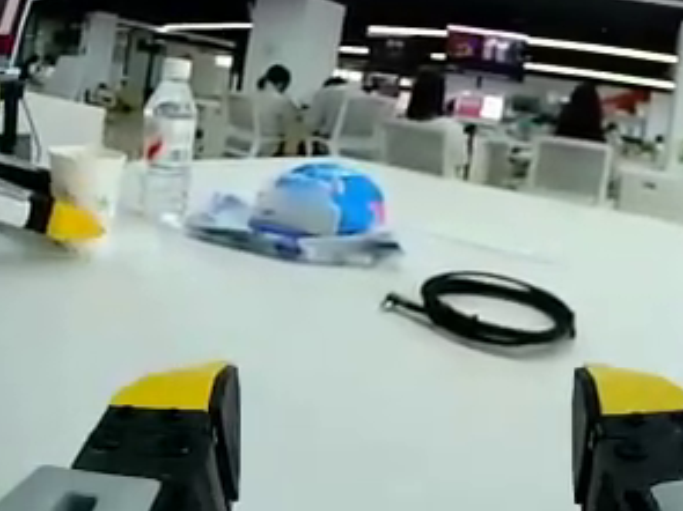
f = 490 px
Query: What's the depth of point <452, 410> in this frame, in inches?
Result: 10 in.
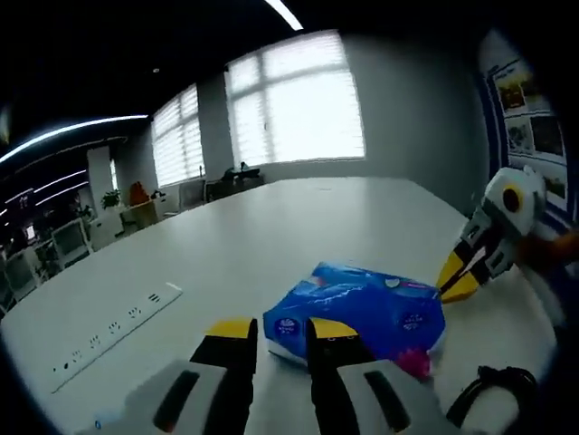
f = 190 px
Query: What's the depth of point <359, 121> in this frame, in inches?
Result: 68 in.
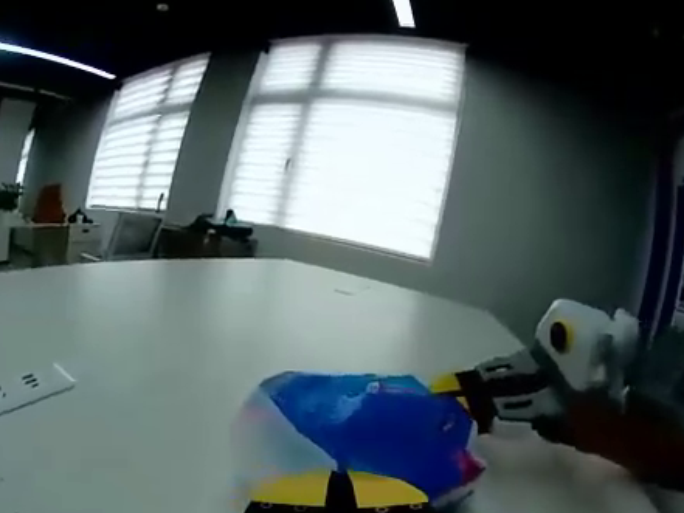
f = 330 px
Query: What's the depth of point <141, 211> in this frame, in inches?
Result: 122 in.
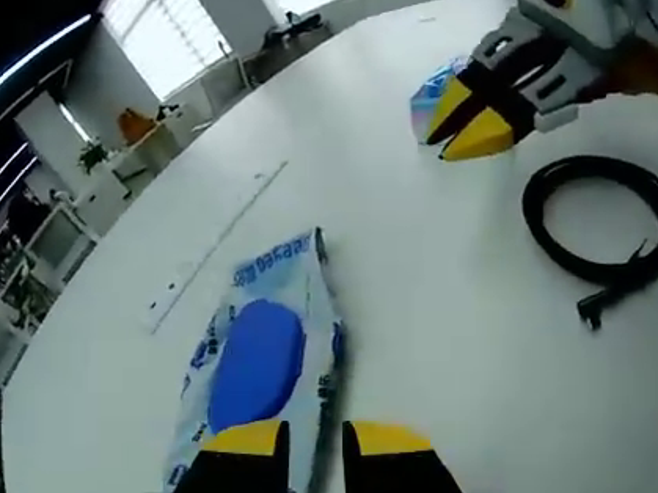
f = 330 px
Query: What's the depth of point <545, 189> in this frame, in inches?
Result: 8 in.
